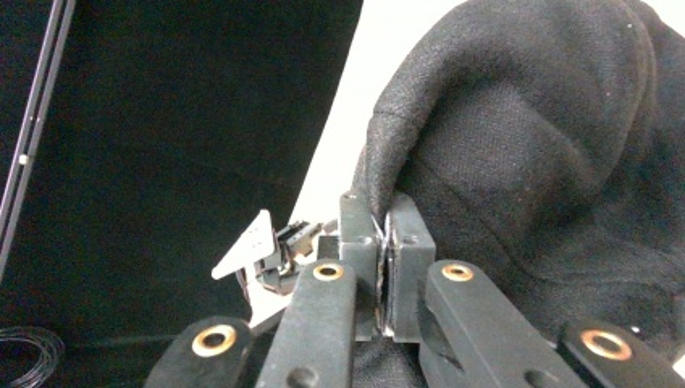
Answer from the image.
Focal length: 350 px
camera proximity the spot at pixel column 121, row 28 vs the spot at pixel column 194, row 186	The spot at pixel column 121, row 28
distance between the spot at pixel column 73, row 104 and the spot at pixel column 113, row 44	19.1 cm
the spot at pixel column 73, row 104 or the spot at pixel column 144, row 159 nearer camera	The spot at pixel column 73, row 104
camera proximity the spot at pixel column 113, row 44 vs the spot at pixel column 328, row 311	The spot at pixel column 328, row 311
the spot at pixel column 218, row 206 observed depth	125.7 cm
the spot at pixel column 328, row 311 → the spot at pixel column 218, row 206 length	127.1 cm
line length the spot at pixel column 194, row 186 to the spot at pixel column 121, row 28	49.9 cm
